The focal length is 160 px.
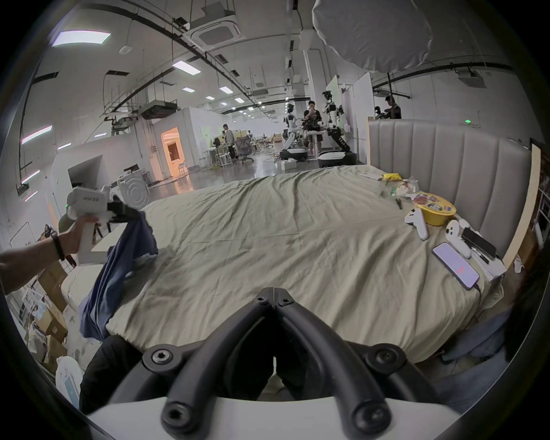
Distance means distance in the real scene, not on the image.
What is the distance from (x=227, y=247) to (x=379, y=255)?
418 millimetres

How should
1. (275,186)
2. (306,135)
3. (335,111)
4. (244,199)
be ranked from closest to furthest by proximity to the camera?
(244,199) → (275,186) → (335,111) → (306,135)

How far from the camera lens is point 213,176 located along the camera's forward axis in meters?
4.559

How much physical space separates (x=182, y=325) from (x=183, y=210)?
731mm

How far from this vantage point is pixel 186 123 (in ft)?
18.663

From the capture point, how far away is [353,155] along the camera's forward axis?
8.472ft

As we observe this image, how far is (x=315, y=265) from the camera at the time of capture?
0.361m

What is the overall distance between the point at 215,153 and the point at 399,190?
684.3cm

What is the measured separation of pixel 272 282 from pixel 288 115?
13.764 ft

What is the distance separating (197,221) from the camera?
663 mm

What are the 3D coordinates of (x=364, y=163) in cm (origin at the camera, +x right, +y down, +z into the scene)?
(181.0, -114.7, 284.2)

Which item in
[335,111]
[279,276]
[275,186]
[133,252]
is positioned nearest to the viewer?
[279,276]

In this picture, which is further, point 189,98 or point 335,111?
point 189,98

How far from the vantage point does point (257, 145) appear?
6.385 metres

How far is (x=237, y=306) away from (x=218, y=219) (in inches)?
16.45

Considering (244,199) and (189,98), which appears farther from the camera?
(189,98)

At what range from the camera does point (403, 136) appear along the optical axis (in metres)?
0.615

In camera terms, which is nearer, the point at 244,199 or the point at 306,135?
the point at 244,199

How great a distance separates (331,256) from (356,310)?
153 millimetres

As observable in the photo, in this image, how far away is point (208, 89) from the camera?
5.511 meters

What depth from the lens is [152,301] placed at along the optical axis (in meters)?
0.302

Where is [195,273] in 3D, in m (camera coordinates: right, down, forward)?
(-0.213, 0.143, 0.385)

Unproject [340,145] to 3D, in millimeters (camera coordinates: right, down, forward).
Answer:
(1214, -1388, 2658)
